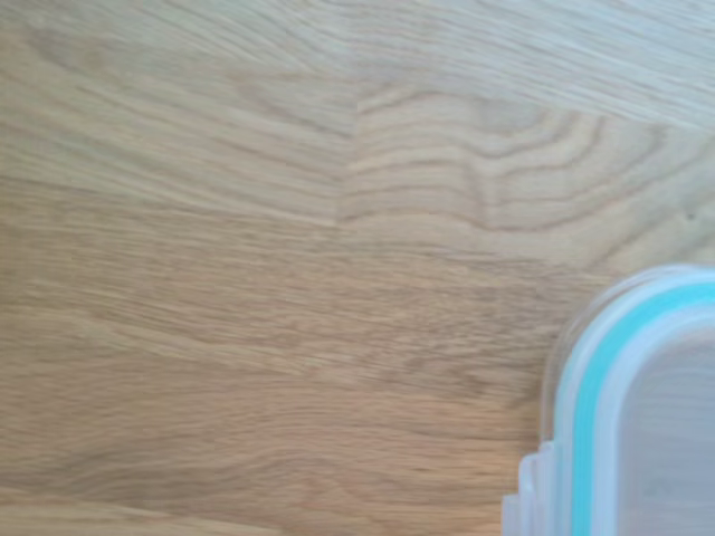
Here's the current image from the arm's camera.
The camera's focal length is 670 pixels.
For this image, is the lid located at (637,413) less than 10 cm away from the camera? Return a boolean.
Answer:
False
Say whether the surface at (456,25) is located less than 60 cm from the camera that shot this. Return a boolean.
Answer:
True
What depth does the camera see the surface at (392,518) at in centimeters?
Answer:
About 22.0 cm
